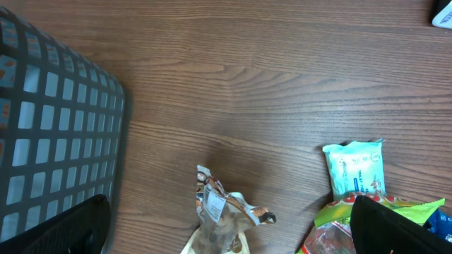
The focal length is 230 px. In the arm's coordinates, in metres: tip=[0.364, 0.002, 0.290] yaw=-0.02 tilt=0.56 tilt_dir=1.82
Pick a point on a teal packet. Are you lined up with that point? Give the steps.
Teal packet: at (354, 159)
Where the gripper would land: (254, 162)
Offset right in the picture ≈ 0.143 m
Offset up in the picture ≈ 0.011 m
Picture right, in the arm's axes = (cos(yaw), sin(yaw)) = (cos(-0.02), sin(-0.02)) = (1.000, -0.020)
Picture up, in the arm's axes = (-sin(yaw), cos(yaw)) = (0.020, 1.000)
Move = offset right × picture right + offset up × picture up = 0.143 × (1.000, -0.020) + 0.011 × (0.020, 1.000) = (0.143, 0.008) m
Goal = tip + move = (0.364, 0.002) + (0.143, 0.008) = (0.507, 0.010) m
Distance to move = √(0.143² + 0.008²) = 0.143 m
Lined up (within 0.02 m)? 0.143 ≥ 0.02, so no
